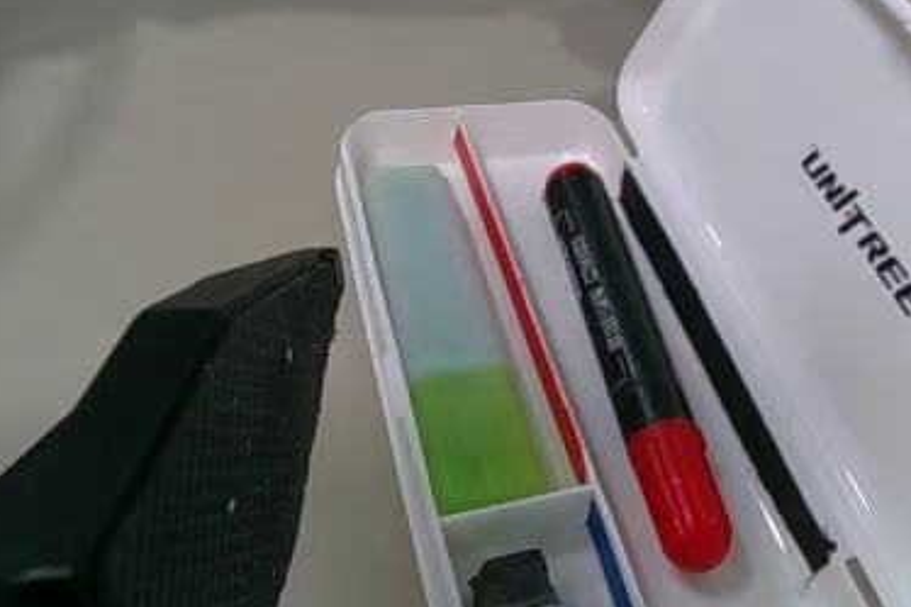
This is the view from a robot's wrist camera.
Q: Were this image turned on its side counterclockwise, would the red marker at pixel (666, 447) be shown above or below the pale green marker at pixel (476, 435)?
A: above
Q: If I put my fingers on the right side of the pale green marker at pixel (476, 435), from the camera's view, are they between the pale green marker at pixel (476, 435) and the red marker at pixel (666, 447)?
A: yes
